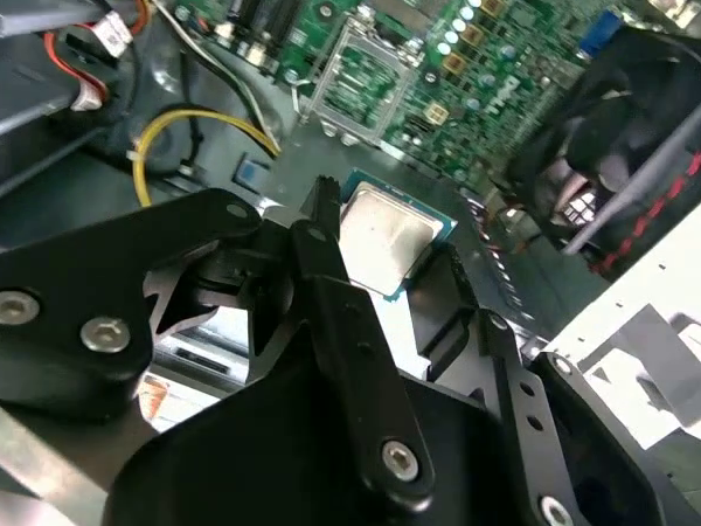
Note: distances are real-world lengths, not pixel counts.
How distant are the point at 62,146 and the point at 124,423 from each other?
0.842 feet

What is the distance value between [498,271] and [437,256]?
12.0 centimetres

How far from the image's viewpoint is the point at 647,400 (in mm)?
471

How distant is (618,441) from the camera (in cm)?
9.6

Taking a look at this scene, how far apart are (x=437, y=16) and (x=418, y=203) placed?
7.27 inches

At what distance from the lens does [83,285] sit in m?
0.070

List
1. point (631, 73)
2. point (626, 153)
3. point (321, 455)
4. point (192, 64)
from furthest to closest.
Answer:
point (192, 64) → point (631, 73) → point (626, 153) → point (321, 455)

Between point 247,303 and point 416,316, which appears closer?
point 247,303

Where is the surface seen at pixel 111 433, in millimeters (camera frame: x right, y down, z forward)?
(-33, 23, 63)

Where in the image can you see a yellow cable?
(192, 112)

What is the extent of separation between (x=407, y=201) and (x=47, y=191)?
0.803 feet

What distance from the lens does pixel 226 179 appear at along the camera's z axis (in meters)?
0.343

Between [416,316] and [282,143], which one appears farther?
[282,143]

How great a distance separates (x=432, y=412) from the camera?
0.084m

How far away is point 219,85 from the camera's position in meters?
0.306

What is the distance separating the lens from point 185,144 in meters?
0.329

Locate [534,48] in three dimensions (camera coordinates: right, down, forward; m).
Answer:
(0.113, -0.132, 0.283)

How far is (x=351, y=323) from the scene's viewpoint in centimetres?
8.4

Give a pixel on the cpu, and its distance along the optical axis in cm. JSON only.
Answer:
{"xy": [383, 233], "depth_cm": 14.7}
